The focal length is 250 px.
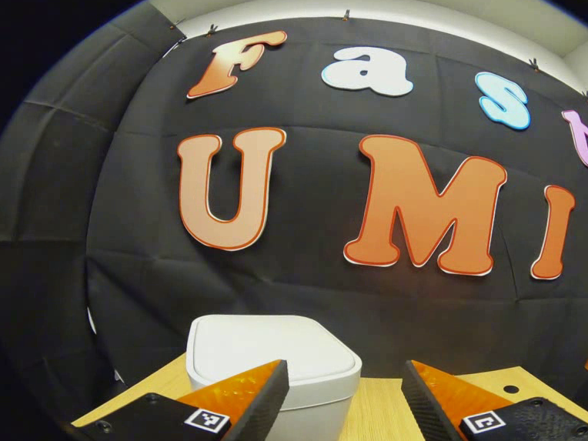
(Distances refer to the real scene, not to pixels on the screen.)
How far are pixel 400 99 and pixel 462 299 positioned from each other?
1.947ft

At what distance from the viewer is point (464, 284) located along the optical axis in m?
0.456

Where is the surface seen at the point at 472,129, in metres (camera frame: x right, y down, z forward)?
(0.439, -0.292, 0.479)

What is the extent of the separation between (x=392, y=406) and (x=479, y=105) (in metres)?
0.944

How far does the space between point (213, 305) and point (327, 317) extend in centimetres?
30.2

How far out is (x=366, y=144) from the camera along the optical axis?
522 millimetres

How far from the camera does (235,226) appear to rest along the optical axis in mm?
566

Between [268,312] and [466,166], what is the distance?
62.4cm

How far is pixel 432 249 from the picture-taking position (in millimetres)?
471

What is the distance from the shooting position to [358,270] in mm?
505

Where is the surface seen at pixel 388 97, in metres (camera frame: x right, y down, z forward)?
(0.218, -0.369, 0.529)

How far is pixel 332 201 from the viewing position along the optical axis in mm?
526

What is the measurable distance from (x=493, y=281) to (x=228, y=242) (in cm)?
66.2

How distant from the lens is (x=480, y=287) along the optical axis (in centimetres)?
44.7

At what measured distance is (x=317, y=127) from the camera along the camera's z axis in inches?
21.67

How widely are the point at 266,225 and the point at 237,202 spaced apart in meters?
0.099

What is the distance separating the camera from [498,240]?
44.8 cm

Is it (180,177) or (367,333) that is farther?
(180,177)

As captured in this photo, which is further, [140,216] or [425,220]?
[140,216]

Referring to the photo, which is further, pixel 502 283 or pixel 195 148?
pixel 195 148

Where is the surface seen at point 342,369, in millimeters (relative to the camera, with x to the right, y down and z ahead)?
(51, 200, 240)
